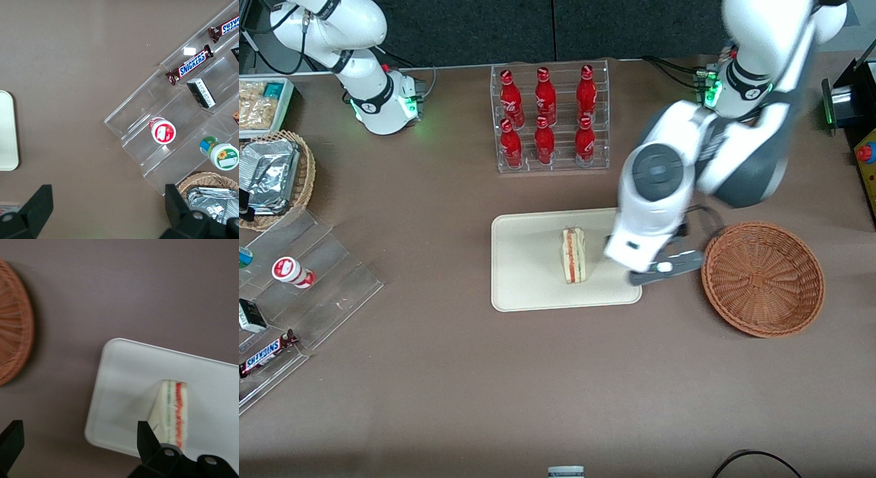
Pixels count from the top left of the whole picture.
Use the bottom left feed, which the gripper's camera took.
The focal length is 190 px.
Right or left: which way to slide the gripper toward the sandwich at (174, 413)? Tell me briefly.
Easy: right.

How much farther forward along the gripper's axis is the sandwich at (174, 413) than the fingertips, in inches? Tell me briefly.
Approx. 7.7 inches.

